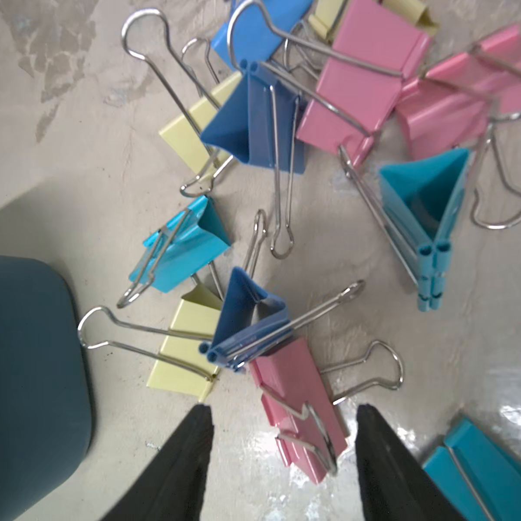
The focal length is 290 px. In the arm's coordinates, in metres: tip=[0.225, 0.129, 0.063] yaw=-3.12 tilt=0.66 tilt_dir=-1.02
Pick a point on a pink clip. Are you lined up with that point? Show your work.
Pink clip: at (304, 392)
Where the gripper would land, going straight down: (318, 385)
Gap right in the image ≈ -0.005 m
Gap up in the image ≈ -0.002 m
Image right, in the arm's axes = (cos(yaw), sin(yaw)) = (cos(-3.12), sin(-3.12)) = (-1.000, -0.022)
Image up, in the arm's axes = (-sin(yaw), cos(yaw)) = (0.022, -1.000)
Move = gap right × image right + gap up × image up = -0.005 × (-1.000, -0.022) + (-0.002) × (0.022, -1.000) = (0.005, 0.002) m
Target = tip + move = (0.225, 0.129) + (0.005, 0.002) = (0.230, 0.131) m
Distance to move = √(0.005² + 0.002²) = 0.005 m
Lined up (within 0.02 m)? 0.005 < 0.02, so yes
